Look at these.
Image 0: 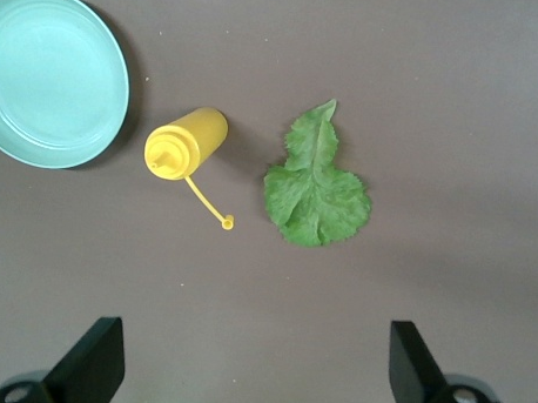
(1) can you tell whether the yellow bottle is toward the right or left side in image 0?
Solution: left
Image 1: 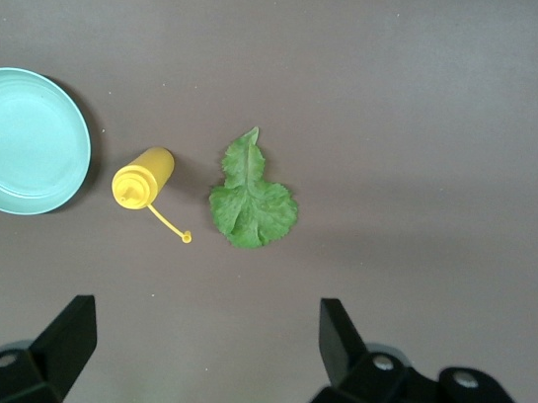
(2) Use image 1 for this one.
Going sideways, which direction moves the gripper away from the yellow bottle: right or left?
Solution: right
